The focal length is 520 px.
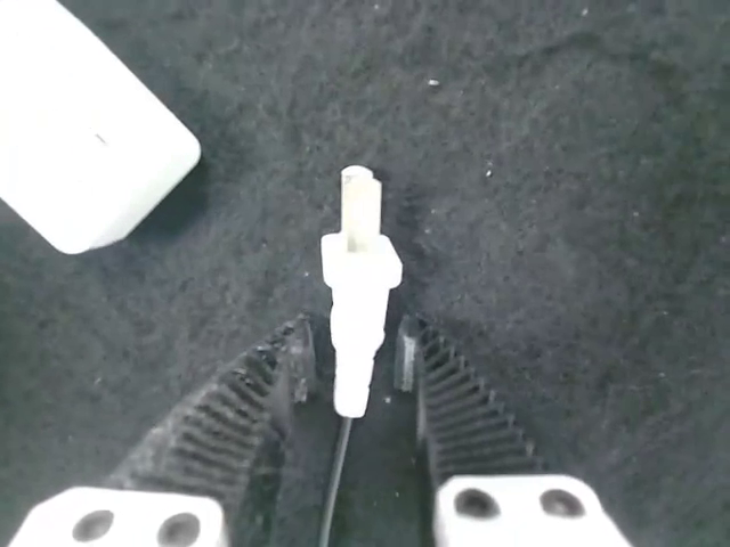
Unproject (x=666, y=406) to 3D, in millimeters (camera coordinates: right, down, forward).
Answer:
(77, 36, 131)

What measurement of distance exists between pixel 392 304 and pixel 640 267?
59 millimetres

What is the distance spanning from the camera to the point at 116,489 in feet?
0.253

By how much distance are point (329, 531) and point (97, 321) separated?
80 mm

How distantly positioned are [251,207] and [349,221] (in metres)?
0.026

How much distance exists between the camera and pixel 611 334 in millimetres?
126

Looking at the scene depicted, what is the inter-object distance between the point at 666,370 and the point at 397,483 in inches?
2.88

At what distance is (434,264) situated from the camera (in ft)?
0.399

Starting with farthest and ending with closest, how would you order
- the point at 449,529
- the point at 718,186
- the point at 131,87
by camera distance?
the point at 718,186 > the point at 131,87 > the point at 449,529

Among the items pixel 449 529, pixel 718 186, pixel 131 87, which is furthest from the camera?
pixel 718 186

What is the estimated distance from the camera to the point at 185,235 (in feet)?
0.392

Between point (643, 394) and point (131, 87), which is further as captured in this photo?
point (643, 394)

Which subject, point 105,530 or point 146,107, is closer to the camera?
point 105,530

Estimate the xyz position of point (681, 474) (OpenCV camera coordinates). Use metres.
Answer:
(0.084, 0.055, 0.136)

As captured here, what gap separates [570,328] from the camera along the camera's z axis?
0.412 feet

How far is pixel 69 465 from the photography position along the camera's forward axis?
0.434ft

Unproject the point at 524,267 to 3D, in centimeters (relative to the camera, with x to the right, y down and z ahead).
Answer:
(3.9, 0.0, 12.2)

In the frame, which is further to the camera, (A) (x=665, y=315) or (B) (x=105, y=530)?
(A) (x=665, y=315)

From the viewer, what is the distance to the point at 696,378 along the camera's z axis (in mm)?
129

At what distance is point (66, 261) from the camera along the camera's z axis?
0.395 feet

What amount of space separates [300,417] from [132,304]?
1.92 inches

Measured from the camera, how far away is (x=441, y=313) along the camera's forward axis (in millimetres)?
124

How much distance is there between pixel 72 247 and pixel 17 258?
0.114ft
